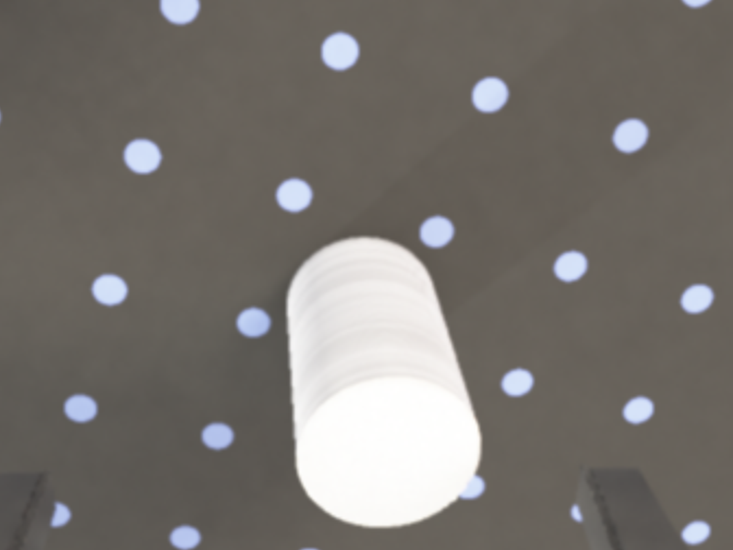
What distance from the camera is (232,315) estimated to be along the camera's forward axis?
198 mm

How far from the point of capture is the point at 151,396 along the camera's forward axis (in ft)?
0.67

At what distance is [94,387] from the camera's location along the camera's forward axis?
0.20 m

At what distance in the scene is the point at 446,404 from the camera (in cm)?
15.4

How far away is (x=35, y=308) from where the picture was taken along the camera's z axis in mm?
193

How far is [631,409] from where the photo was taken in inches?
8.59

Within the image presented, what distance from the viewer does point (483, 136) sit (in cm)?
18.6

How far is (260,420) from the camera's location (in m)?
0.21

